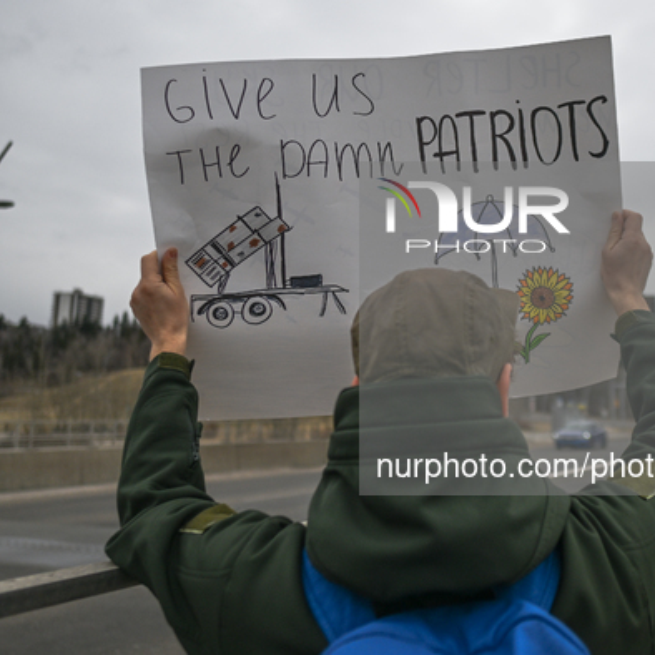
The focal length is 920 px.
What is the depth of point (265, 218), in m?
1.325
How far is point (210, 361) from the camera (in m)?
1.329
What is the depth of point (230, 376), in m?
1.338
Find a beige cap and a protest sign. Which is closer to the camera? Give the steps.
Beige cap: pixel (434, 328), depth ≈ 90.8 cm
Protest sign: pixel (364, 175), depth ≈ 131.5 cm
Comparison: 90.8 < 131.5
Closer to the camera: beige cap
